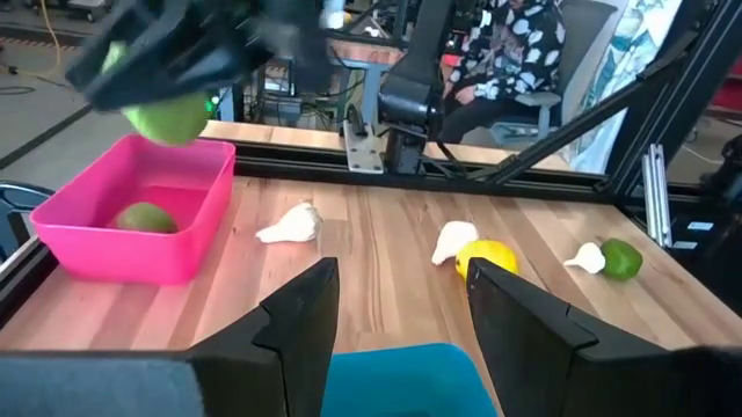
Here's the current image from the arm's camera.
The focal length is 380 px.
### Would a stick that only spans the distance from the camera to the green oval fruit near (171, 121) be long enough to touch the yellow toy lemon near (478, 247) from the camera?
No.

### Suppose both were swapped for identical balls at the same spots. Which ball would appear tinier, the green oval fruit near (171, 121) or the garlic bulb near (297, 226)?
The garlic bulb.

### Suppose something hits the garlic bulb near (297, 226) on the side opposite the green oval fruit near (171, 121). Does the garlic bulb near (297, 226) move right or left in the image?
Left.

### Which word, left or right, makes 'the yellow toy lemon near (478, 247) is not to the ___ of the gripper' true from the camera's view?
Left.

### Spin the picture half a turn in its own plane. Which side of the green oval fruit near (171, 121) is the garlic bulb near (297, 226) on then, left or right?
Left.

